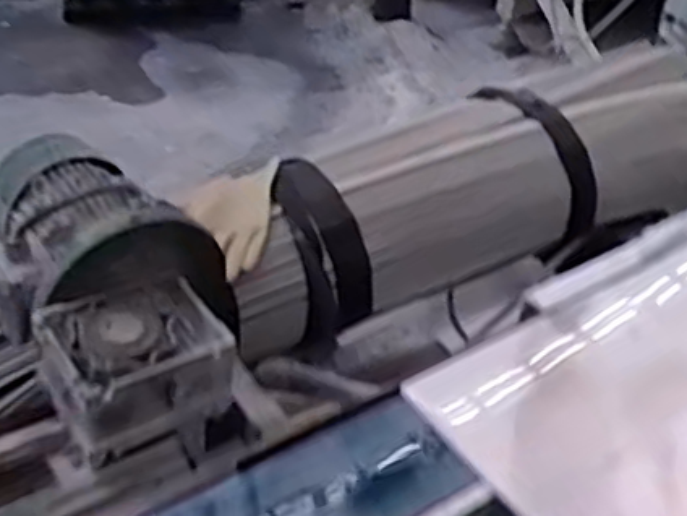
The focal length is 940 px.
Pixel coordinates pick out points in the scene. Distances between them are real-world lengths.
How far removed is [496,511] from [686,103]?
2.465ft

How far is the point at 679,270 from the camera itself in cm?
105.5

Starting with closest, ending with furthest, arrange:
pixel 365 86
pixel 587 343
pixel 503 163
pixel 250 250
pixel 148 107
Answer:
pixel 587 343
pixel 250 250
pixel 503 163
pixel 148 107
pixel 365 86

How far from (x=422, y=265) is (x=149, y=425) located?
493 millimetres

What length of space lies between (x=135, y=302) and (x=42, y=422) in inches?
5.44

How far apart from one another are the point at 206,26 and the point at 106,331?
1.407 metres

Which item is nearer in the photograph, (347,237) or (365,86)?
(347,237)

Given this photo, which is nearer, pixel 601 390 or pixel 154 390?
pixel 154 390

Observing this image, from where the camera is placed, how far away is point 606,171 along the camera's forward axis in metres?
1.298

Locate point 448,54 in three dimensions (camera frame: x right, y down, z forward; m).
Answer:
(0.280, -0.545, 2.498)

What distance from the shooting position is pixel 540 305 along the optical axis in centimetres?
99.6

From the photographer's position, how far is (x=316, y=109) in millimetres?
2166

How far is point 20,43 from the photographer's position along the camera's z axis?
74.78 inches

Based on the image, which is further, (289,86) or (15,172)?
(289,86)

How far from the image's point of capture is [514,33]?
248.8 cm

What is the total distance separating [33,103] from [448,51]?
109.1cm

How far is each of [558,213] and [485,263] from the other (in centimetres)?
11.6

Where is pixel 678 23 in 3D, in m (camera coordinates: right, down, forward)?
(0.758, -0.531, 2.085)

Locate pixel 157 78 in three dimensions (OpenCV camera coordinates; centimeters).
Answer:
(-38.6, -37.3, 197.0)

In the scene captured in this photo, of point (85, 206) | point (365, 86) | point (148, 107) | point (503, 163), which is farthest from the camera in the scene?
point (365, 86)

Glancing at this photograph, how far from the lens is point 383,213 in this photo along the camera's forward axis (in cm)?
114.6

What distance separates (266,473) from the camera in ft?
2.571

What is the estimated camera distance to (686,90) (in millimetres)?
1320
